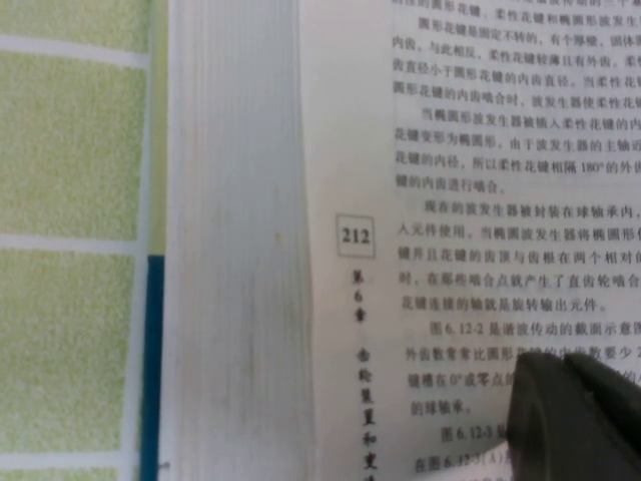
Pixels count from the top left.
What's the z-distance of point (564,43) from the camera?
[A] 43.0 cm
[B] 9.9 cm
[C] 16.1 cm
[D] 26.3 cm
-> C
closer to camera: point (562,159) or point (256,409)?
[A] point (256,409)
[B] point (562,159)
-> A
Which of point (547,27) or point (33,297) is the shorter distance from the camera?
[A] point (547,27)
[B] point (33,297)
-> B
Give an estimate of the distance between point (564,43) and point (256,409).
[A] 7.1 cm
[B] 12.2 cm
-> B
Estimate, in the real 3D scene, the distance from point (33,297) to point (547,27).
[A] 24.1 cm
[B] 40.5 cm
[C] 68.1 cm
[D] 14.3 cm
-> D
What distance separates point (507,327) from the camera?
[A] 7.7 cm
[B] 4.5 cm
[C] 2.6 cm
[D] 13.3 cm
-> D
